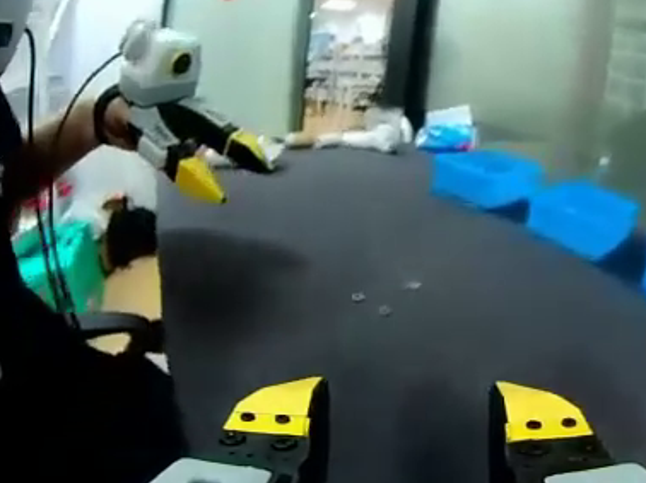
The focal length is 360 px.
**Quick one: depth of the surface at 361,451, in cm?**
16.6 cm from the camera.

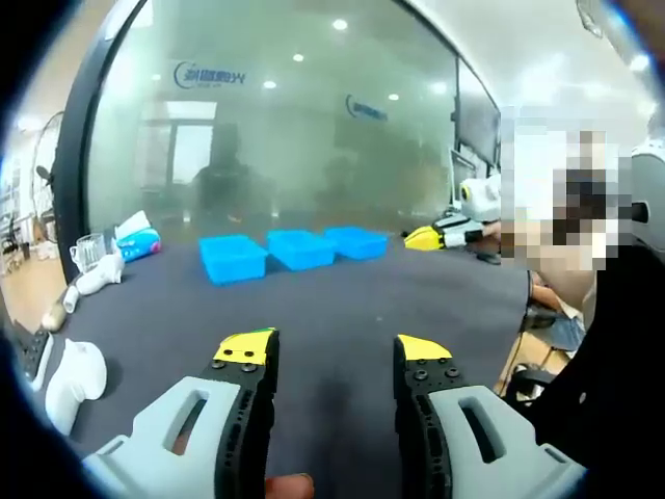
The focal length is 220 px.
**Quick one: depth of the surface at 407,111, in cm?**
94.7 cm from the camera.

